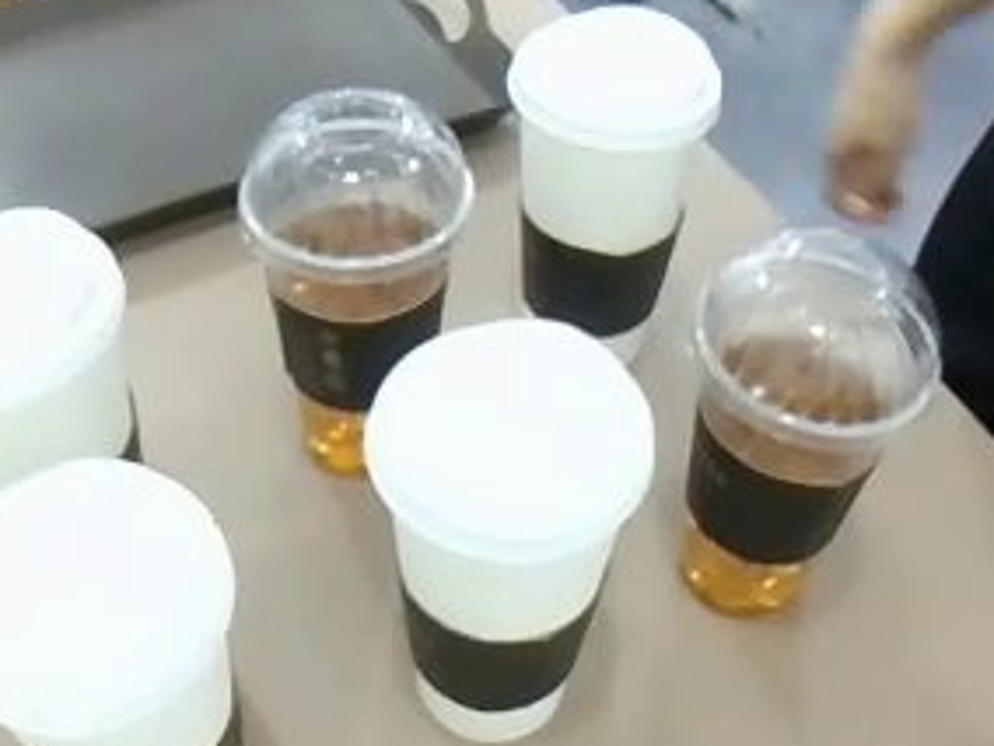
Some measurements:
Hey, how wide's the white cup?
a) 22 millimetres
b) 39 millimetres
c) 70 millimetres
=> c) 70 millimetres
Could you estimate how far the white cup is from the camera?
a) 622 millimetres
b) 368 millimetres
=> b) 368 millimetres
